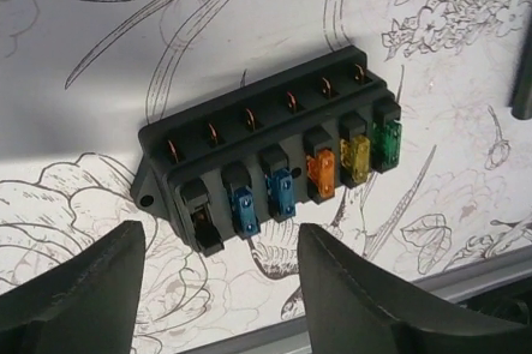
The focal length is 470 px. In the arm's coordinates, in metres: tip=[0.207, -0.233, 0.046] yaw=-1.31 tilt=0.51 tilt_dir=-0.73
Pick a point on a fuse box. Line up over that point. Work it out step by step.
Fuse box: pixel (274, 155)
Where the gripper would land: (192, 210)
Offset right in the picture: about 0.031 m
Offset up in the picture: about 0.012 m
Picture right, in the arm's axes = (cos(yaw), sin(yaw)) = (cos(-1.31), sin(-1.31)) = (0.258, -0.966)
Picture up, in the arm's axes = (-sin(yaw), cos(yaw)) = (0.966, 0.258)
Move = offset right * picture right + offset up * picture up = 0.031 * (0.258, -0.966) + 0.012 * (0.966, 0.258) = (0.020, -0.027) m
Target = tip + move = (0.207, -0.233) + (0.020, -0.027) = (0.227, -0.260) m
Length of the move = sqrt(0.020^2 + (-0.027)^2) = 0.034 m
Already lined up (within 0.02 m)? 0.034 >= 0.02, so no
